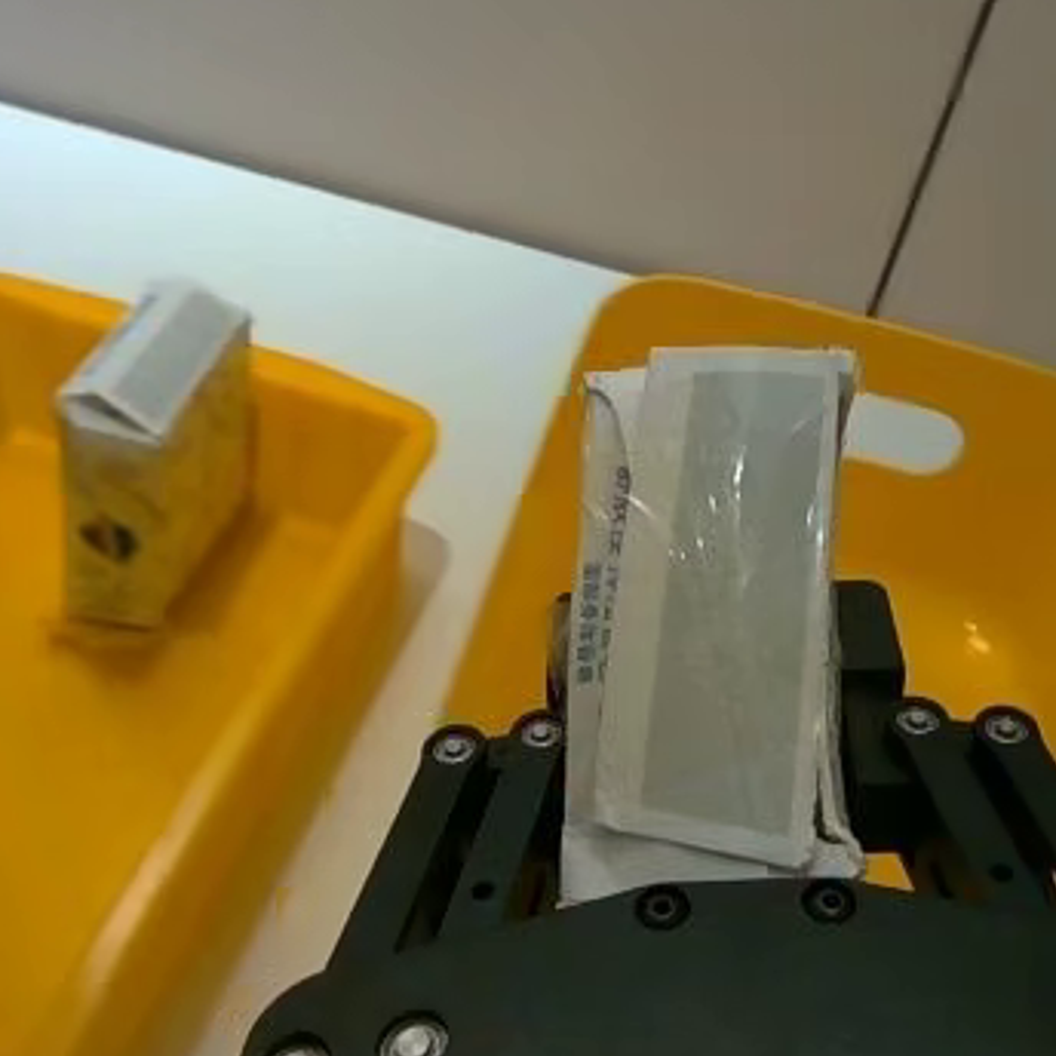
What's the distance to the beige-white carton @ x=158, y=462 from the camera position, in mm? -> That's 347 millimeters.
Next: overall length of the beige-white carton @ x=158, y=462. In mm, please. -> Looks like 115 millimeters.
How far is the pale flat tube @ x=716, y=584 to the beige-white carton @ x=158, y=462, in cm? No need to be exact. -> 25 centimeters
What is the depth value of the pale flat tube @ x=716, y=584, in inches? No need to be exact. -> It's roughly 6 inches from the lens.
